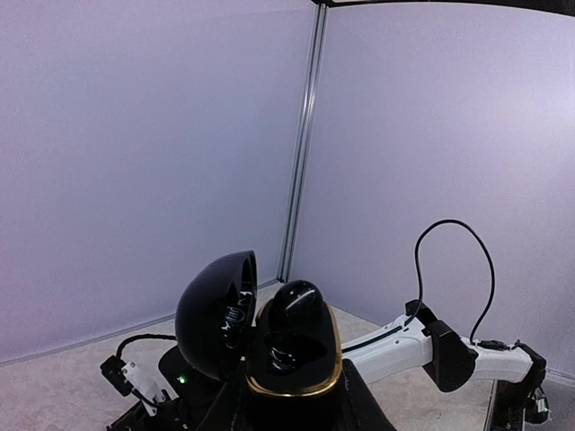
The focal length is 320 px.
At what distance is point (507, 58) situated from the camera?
60.7cm

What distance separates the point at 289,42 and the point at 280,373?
0.958 meters

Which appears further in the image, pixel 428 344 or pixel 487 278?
pixel 487 278

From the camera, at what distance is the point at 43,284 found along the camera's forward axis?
18.56 inches

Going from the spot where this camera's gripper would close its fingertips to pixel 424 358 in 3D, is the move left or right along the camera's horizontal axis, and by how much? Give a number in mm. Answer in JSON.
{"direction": "right", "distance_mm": 144}

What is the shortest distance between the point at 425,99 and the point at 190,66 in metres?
0.600

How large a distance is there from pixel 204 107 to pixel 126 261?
0.389 m

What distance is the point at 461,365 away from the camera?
286 millimetres

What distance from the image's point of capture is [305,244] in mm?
1038

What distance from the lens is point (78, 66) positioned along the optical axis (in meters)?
0.438

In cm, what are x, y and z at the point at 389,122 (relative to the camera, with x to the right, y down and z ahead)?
(28.3, -26.2, 83.3)

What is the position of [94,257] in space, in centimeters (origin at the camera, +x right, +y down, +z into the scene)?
(-39.2, 8.3, 55.8)

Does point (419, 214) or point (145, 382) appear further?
point (419, 214)

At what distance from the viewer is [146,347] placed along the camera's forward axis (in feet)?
1.897

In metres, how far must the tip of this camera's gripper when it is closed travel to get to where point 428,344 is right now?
0.255

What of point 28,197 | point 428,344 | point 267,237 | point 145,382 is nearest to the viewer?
point 428,344

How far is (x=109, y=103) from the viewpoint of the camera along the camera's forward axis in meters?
0.510

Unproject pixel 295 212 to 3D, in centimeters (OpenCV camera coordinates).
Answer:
(2.2, -1.2, 104.4)

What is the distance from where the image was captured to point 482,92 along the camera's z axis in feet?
2.179

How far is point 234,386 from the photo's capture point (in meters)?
0.070

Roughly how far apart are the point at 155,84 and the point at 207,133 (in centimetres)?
17.9

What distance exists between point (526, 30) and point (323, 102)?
65.4 centimetres

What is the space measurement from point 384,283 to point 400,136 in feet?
1.370

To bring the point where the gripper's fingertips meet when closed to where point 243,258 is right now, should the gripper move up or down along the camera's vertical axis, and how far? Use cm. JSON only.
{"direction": "up", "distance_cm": 3.7}

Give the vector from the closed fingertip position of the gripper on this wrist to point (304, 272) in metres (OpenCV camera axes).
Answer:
(0.052, 0.138, 0.959)

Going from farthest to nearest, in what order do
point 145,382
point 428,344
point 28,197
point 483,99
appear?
point 483,99
point 28,197
point 145,382
point 428,344

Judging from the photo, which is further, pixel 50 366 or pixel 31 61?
pixel 50 366
